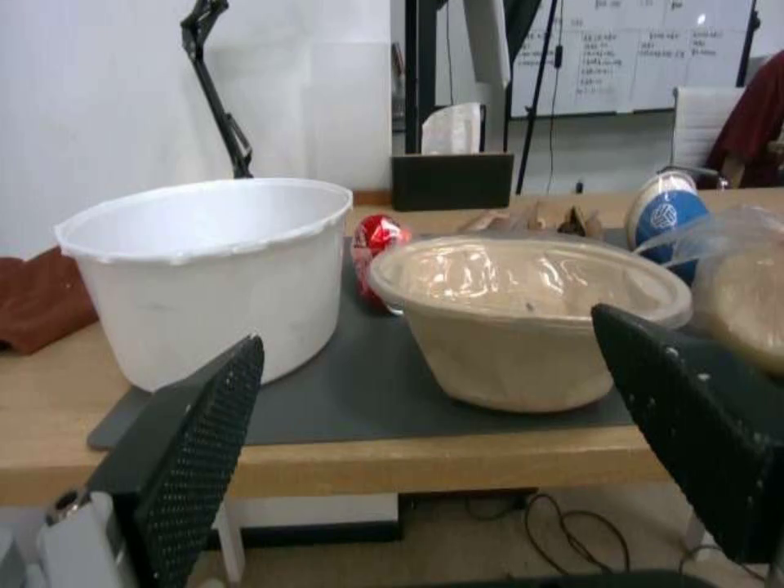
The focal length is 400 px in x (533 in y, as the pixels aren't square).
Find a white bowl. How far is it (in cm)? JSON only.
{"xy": [502, 358], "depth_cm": 23.3}
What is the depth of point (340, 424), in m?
0.263
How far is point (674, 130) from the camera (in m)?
1.912
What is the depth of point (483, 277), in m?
0.330
